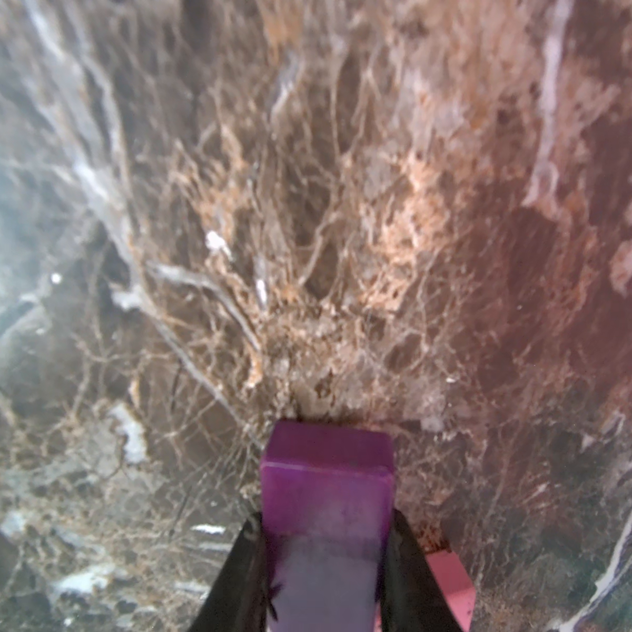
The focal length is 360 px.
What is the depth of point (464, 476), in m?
0.11
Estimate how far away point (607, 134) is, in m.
0.08
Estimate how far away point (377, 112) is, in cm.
6.7
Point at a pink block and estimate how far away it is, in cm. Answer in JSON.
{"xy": [455, 584], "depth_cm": 11.4}
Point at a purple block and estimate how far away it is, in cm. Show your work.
Pixel: (325, 466)
Edge pixels: (263, 526), (389, 526)
Apparent span = 389 - 263 = 126 px
Actual span ≈ 2.8 cm
Depth = focal length * actual span / apparent span = 360 * 2.8 / 126 = 8.0 cm
